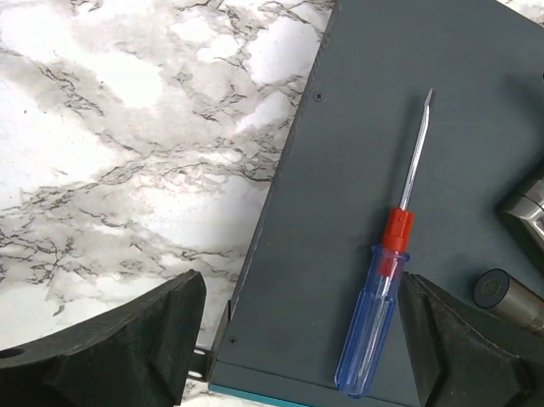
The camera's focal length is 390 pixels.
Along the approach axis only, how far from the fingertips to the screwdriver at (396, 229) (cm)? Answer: 6.8 centimetres
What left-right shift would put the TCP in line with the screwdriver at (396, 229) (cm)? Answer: 5.4 centimetres right
